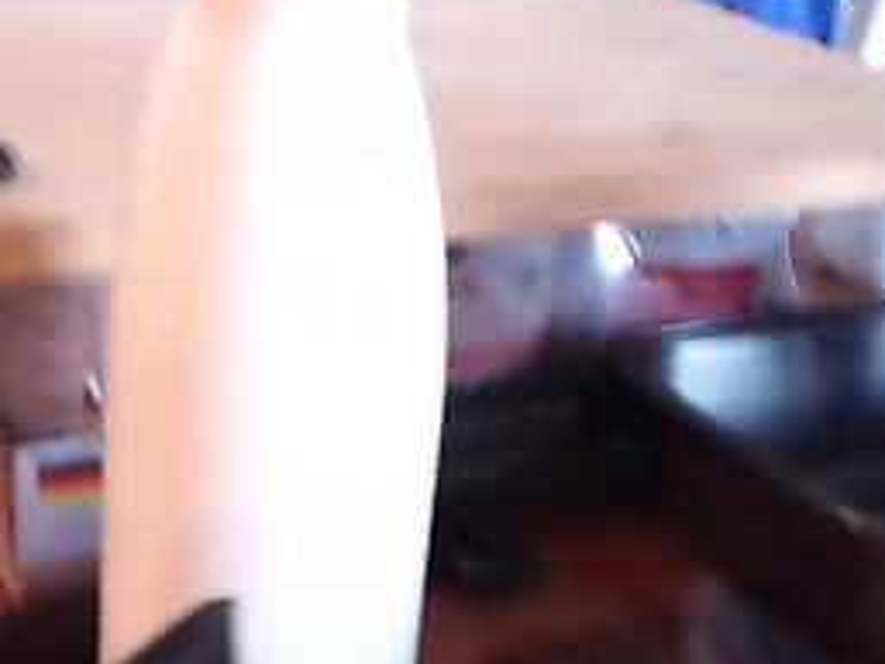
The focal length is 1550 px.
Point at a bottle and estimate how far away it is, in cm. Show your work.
Location: (273, 362)
Endpoints: (112, 333), (442, 357)
Size in the image = sqrt((442 - 112)^2 + (357 - 333)^2) = 331 px
Actual size: about 6.5 cm
Depth = focal length * actual size / size in the image = 1550 * 6.5 / 331 = 30.4 cm
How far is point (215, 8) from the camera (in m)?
0.277
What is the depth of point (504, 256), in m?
0.506
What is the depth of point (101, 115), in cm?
47.6
